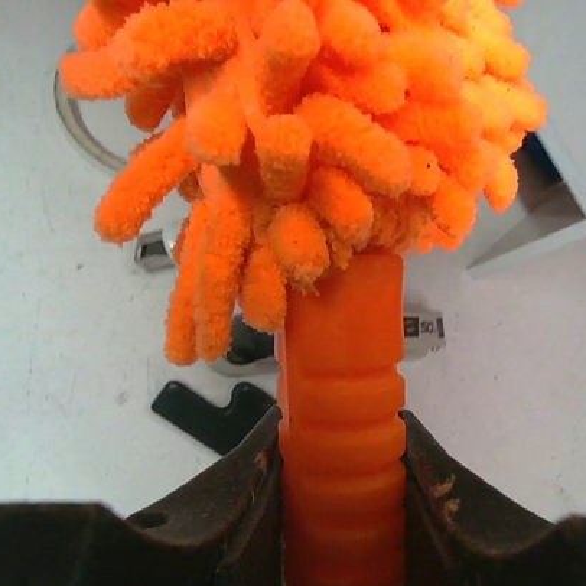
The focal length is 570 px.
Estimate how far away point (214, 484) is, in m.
0.091
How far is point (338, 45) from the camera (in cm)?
8.2
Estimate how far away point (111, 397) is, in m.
0.301
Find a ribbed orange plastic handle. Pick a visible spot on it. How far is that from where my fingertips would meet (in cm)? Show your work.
Where the fingertips would meet: pixel (347, 419), depth ≈ 14.9 cm
Ribbed orange plastic handle: pixel (341, 345), depth ≈ 10.2 cm
Ahead = object depth − fingertip depth = 10.2 − 14.9 = -4.7 cm
Right of the fingertips ≈ -0.1 cm
Down from the fingertips ≈ -1.9 cm
Total distance = √(ahead² + right² + down²) = √((-4.7)² + (-0.1)² + (-1.9)²) = 5.1 cm
